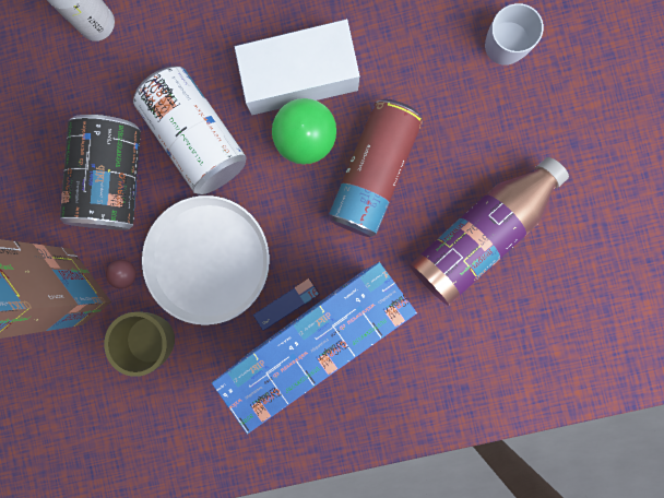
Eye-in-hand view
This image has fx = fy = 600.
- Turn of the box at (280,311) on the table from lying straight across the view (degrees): 33°
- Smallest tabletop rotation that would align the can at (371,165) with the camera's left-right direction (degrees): 68°
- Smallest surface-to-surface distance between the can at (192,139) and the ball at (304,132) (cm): 3.3 cm
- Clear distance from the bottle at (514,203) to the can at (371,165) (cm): 4.6 cm
